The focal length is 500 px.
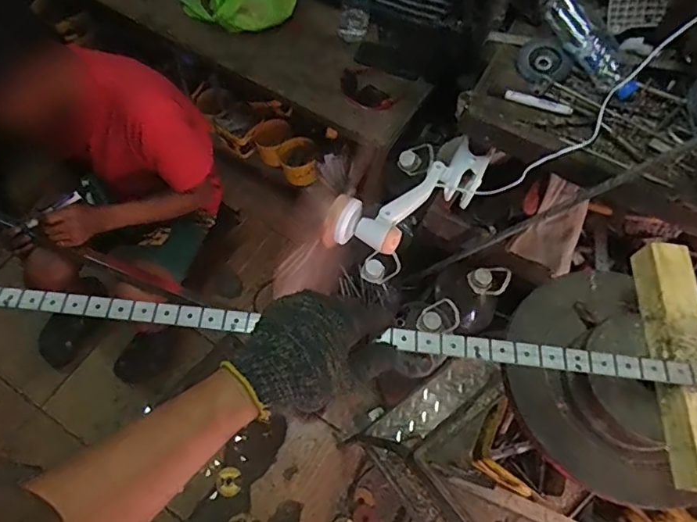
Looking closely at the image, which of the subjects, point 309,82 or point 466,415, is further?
point 309,82

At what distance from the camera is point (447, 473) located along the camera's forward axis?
866mm

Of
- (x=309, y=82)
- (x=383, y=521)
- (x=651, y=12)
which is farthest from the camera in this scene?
(x=309, y=82)

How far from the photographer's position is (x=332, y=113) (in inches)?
57.08

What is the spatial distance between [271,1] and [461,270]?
0.794 m

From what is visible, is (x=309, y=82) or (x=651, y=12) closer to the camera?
(x=651, y=12)

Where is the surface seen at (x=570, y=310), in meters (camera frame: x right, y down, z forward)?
(0.253, 0.057, 0.603)

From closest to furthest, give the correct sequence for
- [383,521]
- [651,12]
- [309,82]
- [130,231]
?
1. [651,12]
2. [130,231]
3. [383,521]
4. [309,82]

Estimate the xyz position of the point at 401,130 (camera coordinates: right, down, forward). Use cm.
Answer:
(12.6, -31.6, 124.1)

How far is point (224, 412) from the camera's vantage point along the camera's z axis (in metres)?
0.385

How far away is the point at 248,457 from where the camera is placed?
126.6 cm

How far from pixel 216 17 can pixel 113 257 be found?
619 mm

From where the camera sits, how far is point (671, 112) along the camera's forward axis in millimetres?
875

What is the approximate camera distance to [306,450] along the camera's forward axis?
1299mm

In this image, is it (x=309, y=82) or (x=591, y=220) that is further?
(x=309, y=82)

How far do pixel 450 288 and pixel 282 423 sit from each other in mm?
556

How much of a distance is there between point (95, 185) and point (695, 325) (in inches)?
39.01

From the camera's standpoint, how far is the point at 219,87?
4.687ft

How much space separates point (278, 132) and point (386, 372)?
2.492 feet

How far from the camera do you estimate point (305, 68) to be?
4.514ft

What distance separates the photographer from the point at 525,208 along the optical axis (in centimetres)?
105.1

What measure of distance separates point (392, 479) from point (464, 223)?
1.894ft

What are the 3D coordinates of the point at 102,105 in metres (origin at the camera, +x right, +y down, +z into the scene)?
(-0.452, -0.285, 0.890)
